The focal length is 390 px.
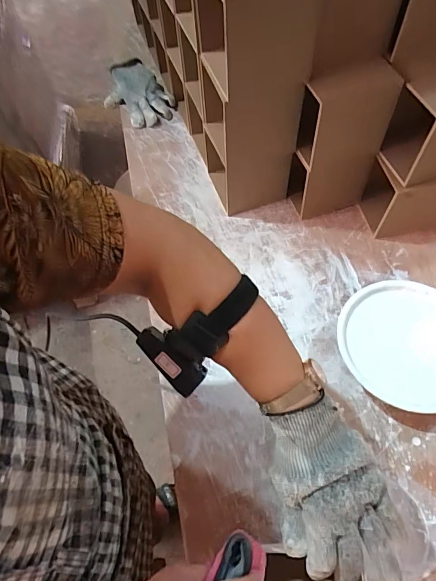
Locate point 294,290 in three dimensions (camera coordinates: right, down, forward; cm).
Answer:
(11.7, 0.0, 60.1)

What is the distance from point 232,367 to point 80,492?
0.506 ft

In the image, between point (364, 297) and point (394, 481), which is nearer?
point (394, 481)

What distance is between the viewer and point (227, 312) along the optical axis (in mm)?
316

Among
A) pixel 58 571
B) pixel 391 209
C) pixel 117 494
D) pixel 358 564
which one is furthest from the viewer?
pixel 391 209

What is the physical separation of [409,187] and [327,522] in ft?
1.44

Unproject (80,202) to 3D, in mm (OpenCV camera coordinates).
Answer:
(-90, -58, 258)

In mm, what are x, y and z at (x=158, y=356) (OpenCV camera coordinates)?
(-53, 59, 349)

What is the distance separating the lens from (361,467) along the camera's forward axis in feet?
1.11

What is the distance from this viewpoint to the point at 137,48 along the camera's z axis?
102.2 centimetres

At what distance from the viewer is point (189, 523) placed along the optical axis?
0.45 meters

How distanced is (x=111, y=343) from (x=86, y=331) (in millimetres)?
108

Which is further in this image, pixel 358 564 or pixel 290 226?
pixel 290 226

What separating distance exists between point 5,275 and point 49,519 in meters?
0.15

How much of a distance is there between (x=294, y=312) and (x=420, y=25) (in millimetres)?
389

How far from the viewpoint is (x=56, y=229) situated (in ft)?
0.81

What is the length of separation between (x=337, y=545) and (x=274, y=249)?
1.387 feet

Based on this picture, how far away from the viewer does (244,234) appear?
664 mm

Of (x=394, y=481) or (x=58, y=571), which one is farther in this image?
(x=394, y=481)

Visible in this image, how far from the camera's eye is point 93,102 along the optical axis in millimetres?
2198

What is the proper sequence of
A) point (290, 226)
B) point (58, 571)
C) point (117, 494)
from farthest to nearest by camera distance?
point (290, 226), point (117, 494), point (58, 571)

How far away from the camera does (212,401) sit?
522 millimetres

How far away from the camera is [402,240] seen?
25.17 inches
